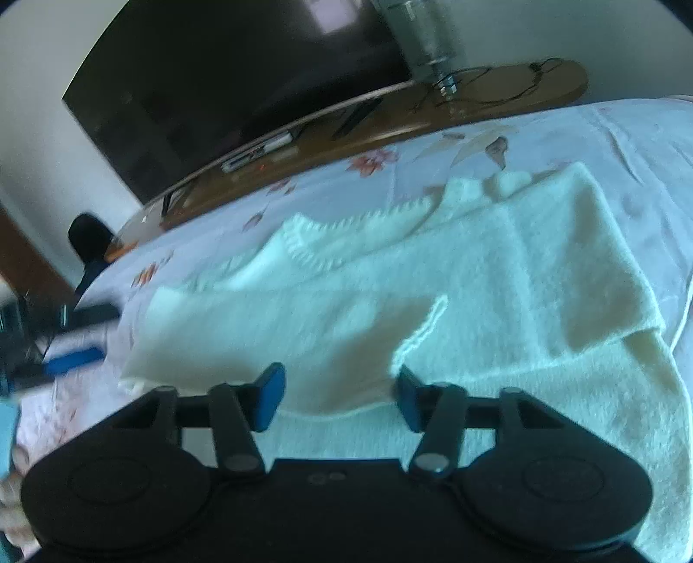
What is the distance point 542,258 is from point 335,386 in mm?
151

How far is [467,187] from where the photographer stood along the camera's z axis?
24.8cm

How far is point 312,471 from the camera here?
0.183 feet

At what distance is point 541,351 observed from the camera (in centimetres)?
14.2

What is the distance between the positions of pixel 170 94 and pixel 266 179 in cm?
46.0

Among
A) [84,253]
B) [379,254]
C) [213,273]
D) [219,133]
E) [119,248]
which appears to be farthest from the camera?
[84,253]

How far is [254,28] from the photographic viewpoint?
1.960ft

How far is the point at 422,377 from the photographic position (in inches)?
6.48

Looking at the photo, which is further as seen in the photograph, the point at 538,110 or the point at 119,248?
the point at 119,248

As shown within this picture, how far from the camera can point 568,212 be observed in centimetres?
18.6

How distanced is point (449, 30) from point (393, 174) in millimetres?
808

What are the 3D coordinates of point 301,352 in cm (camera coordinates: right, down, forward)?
(-2.5, 3.7, 20.6)

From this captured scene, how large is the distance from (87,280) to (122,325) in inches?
81.10

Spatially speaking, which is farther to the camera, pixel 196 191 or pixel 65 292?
pixel 65 292

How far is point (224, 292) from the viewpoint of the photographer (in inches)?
11.67

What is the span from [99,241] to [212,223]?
2058 millimetres

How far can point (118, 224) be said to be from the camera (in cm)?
176.8

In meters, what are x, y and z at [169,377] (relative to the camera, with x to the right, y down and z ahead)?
(-0.135, 0.065, 0.222)

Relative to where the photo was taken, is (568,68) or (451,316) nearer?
(451,316)

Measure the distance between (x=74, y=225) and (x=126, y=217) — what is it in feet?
2.072

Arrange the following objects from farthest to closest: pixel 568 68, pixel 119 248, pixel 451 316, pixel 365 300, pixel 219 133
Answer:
1. pixel 119 248
2. pixel 219 133
3. pixel 568 68
4. pixel 365 300
5. pixel 451 316

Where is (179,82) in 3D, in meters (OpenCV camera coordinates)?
(-0.492, -0.654, 0.737)

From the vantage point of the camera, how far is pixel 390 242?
0.255 meters
